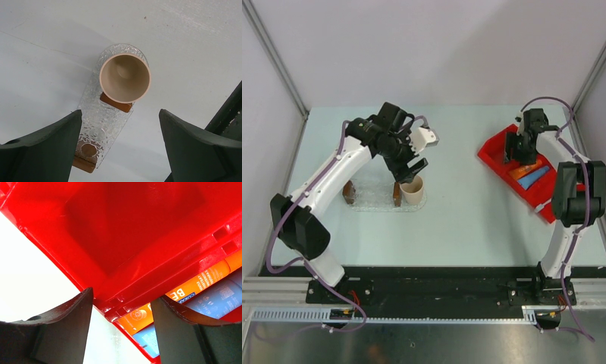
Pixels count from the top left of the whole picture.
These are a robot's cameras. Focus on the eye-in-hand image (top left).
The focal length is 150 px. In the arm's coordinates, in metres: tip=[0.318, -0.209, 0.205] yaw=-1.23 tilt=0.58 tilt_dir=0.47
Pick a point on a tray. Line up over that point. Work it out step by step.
Tray: at (101, 117)
Spot straight below the gripper: (128, 74)
Offset right in the image ≈ -0.064 m
Offset up in the image ≈ -0.103 m
Image right, in the arm's axes = (cos(yaw), sin(yaw)) = (cos(-1.23), sin(-1.23)) = (0.334, -0.942)
Image up, in the arm's axes = (-sin(yaw), cos(yaw)) = (0.942, 0.334)
Move = offset right · image right + offset up · image up = -0.064 · (0.334, -0.942) + (-0.103) · (0.942, 0.334) = (-0.118, 0.026) m
Target = tip + move = (0.318, -0.209) + (-0.118, 0.026) = (0.200, -0.183) m
Distance to move = √((-0.118)² + 0.026²) = 0.121 m
Lined up to begin with (within 0.02 m)? 0.121 ≥ 0.02, so no
